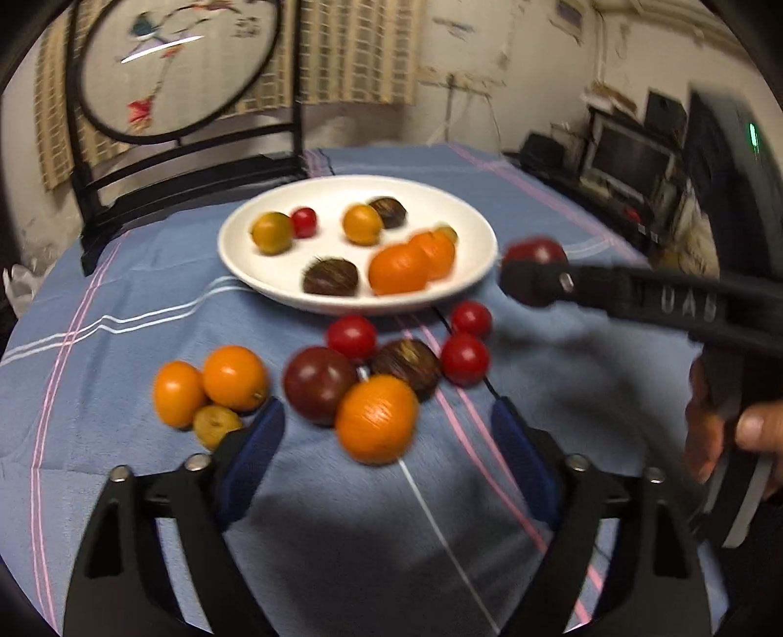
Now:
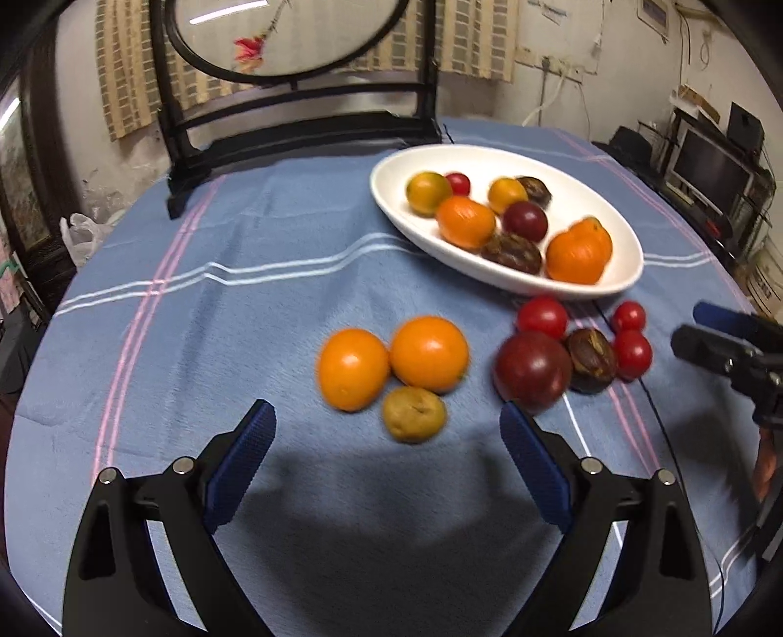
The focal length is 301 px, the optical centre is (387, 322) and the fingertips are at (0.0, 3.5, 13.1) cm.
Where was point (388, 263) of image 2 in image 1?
[225, 303]
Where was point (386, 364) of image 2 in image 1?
[199, 388]
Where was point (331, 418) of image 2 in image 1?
[172, 435]
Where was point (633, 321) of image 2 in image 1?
[467, 323]
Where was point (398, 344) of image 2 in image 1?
[204, 371]
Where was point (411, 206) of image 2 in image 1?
[257, 247]
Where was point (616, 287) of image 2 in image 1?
[446, 291]
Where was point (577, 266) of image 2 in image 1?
[393, 278]
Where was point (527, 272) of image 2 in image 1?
[334, 294]
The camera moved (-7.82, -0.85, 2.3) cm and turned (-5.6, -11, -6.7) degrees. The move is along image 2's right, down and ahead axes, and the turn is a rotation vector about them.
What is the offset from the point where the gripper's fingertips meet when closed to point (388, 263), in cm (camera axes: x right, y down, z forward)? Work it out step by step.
Match in image 1: (225, 303)
Lens distortion: too large to triangulate
Depth ~ 20.0 cm
Right of the camera = (x - centre x) * depth / focal length = (388 - 387) * 20.0 / 301 = 0.1 cm
Down from the camera = (y - centre y) * depth / focal length = (263 - 322) * 20.0 / 301 = -3.9 cm
From the fingertips = (right, down, depth) - fingertips = (0.1, -3.9, 20.0) - (0.0, 3.5, 13.1) = (0.1, -7.4, 6.9) cm
Between the fingers? no
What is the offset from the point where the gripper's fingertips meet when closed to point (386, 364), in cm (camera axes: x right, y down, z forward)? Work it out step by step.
Match in image 1: (199, 388)
Lens distortion: too large to triangulate
Depth ~ 13.6 cm
Right of the camera = (x - centre x) * depth / focal length = (386 - 387) * 13.6 / 301 = 0.0 cm
Down from the camera = (y - centre y) * depth / focal length = (364 - 322) * 13.6 / 301 = 1.9 cm
From the fingertips = (right, down, depth) - fingertips = (0.0, 1.9, 13.6) - (0.0, 3.5, 13.1) = (0.0, -1.6, 0.5) cm
Between the fingers? maybe
